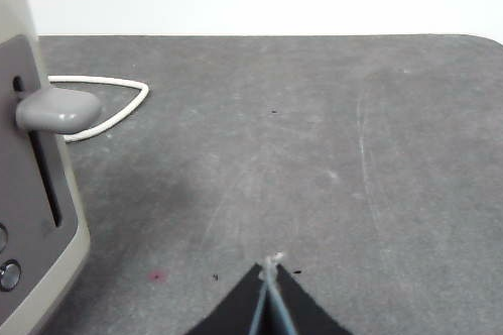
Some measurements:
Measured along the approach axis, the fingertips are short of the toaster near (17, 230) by 6.6 cm.
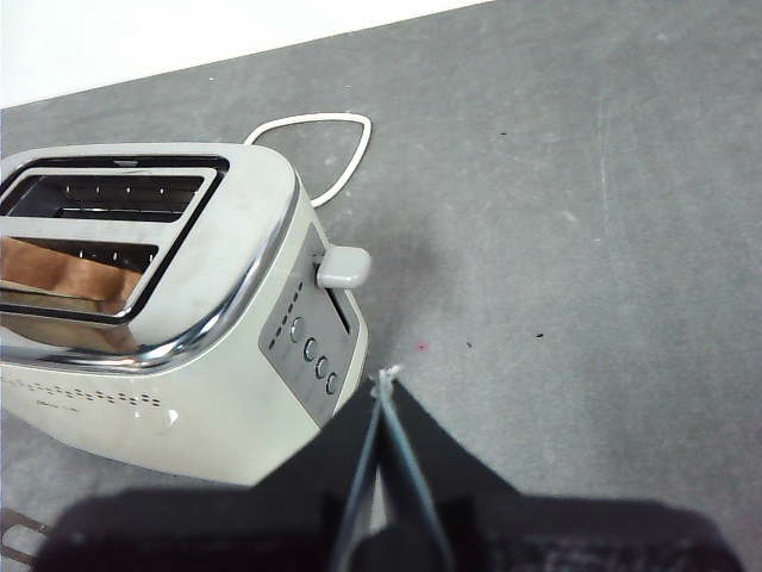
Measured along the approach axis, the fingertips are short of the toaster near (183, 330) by 10.1 cm.
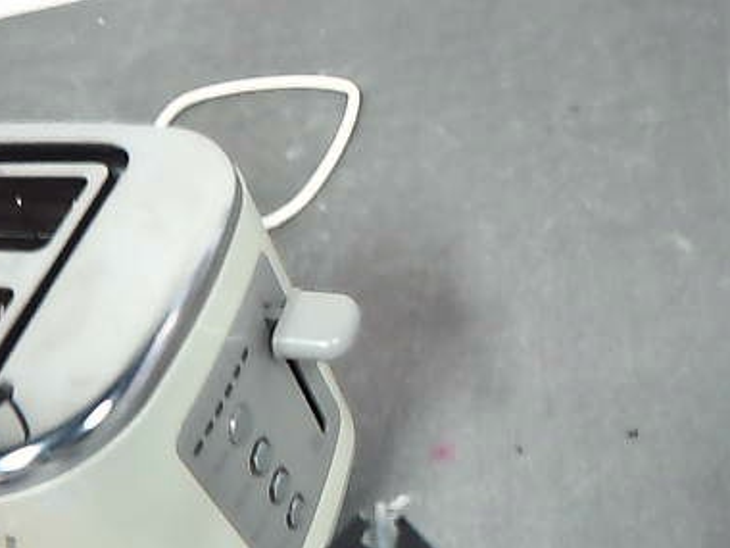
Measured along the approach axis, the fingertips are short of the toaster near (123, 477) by 10.6 cm.
